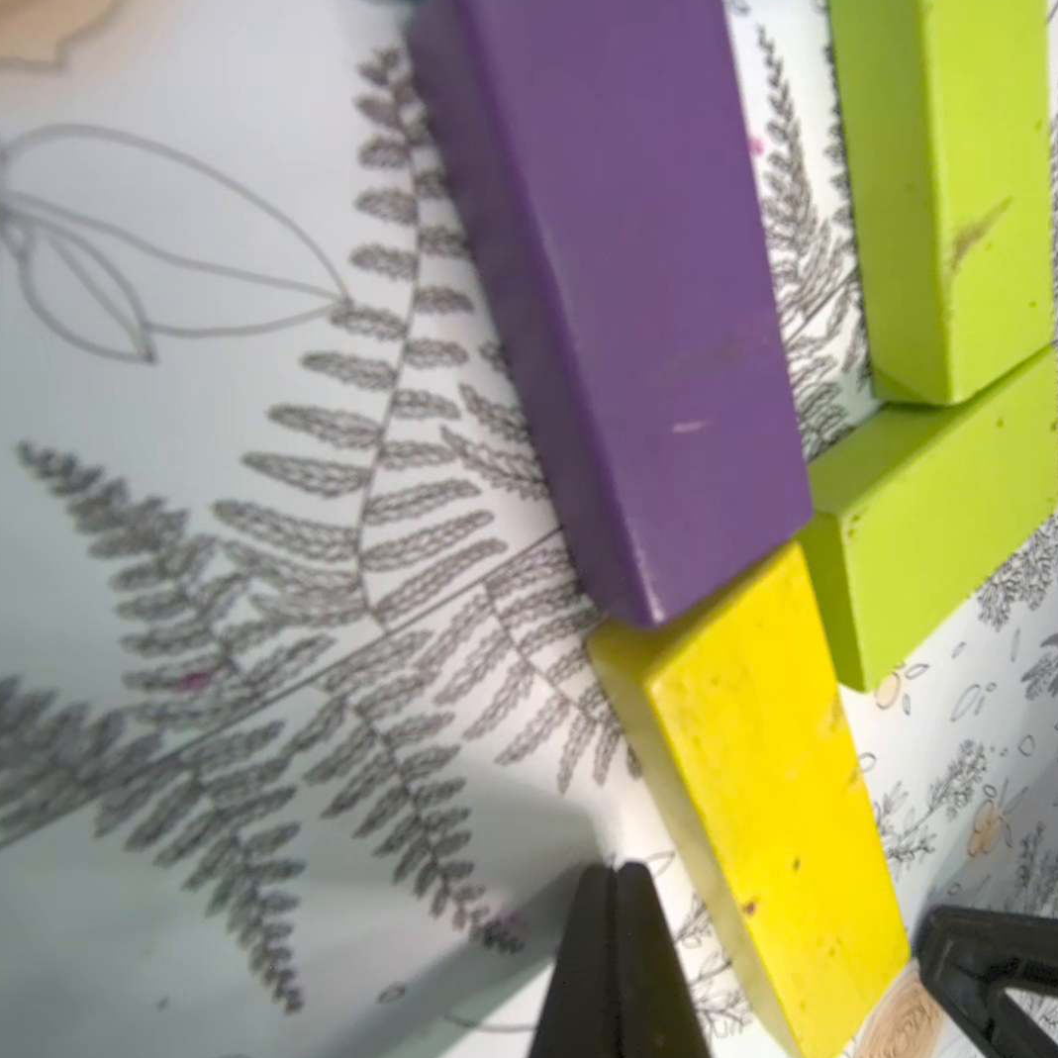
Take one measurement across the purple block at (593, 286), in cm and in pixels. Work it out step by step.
True size ≈ 3.0 cm
Opposite edges: (490, 305), (765, 257)
Size in pixels = √((765 - 490)² + (305 - 257)²) = 279 px
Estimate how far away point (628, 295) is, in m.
0.066
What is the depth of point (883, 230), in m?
0.098
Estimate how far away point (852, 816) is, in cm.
10.3
